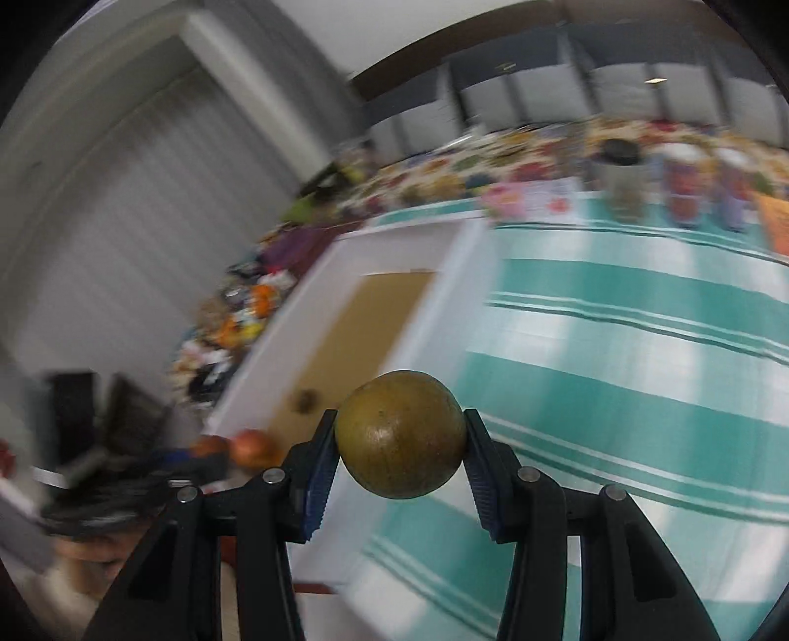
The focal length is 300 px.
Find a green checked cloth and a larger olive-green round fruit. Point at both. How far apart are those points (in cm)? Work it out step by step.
Green checked cloth: at (628, 354), depth ≈ 25.9 cm
Larger olive-green round fruit: at (398, 428), depth ≈ 9.5 cm
Offset in the image plane ≈ 24.7 cm
Depth offset = 25.9 - 9.5 = 16.4 cm
Total distance = √(offset in the image plane² + depth offset²) = √(24.7² + 16.4²) = 29.6 cm
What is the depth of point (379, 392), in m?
0.10
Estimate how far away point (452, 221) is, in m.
0.40
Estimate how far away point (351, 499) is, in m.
0.26
